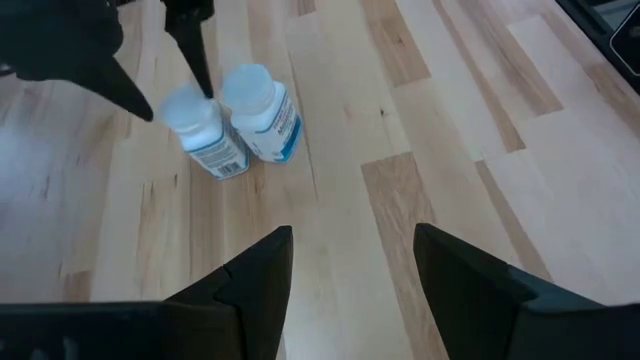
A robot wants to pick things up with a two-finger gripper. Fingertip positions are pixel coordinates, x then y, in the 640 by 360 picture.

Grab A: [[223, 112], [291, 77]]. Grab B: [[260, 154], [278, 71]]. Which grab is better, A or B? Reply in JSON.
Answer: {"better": "B", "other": "blocked"}

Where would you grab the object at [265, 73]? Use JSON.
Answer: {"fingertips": [[246, 148], [273, 76]]}

